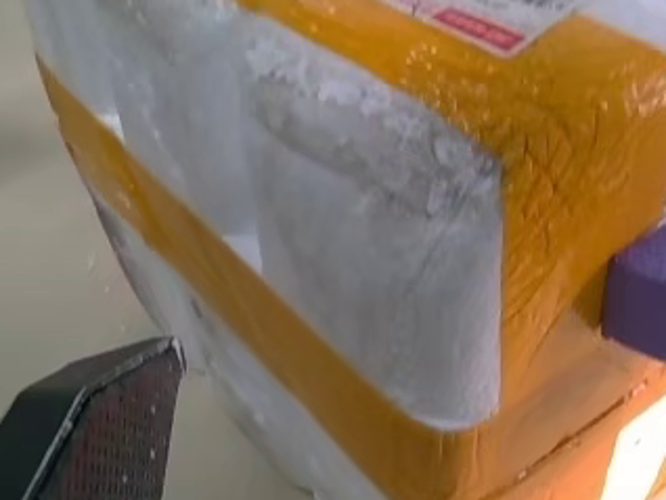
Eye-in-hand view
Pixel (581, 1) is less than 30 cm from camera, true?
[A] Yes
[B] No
A
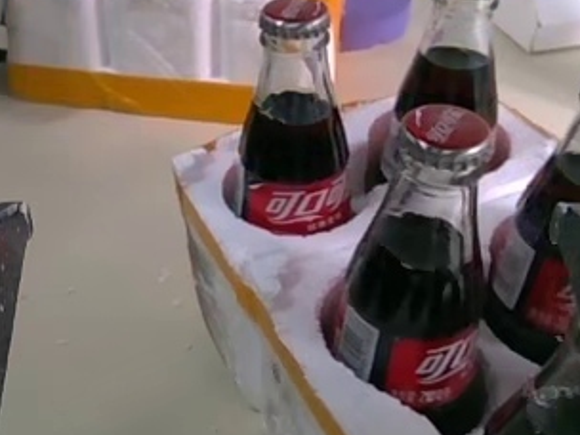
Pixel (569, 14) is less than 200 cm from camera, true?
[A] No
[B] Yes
B
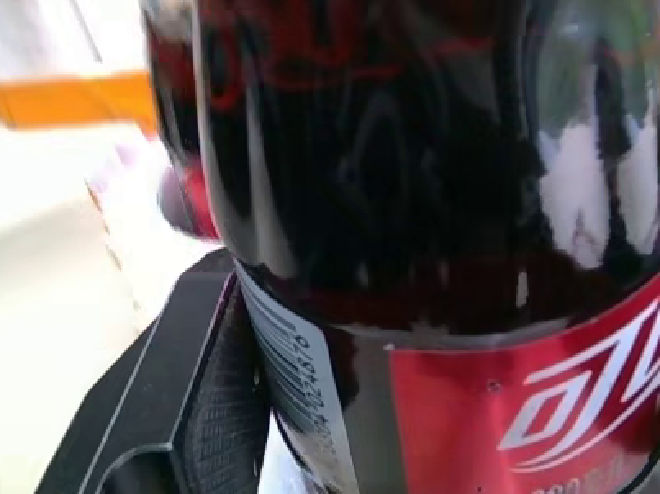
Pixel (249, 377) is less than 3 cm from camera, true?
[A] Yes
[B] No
B
